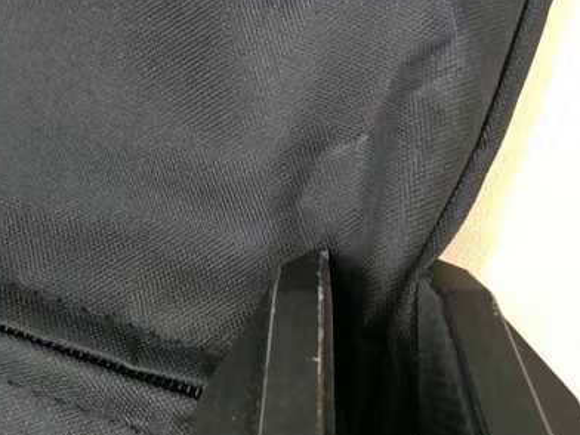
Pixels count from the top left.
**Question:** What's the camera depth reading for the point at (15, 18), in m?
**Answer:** 0.109

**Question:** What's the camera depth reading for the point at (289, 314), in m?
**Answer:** 0.074

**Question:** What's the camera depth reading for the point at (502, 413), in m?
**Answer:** 0.062

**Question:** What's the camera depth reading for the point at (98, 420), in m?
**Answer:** 0.093

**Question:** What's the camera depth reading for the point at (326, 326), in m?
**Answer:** 0.072

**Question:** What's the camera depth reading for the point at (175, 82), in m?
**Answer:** 0.103

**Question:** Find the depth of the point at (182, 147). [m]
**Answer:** 0.100

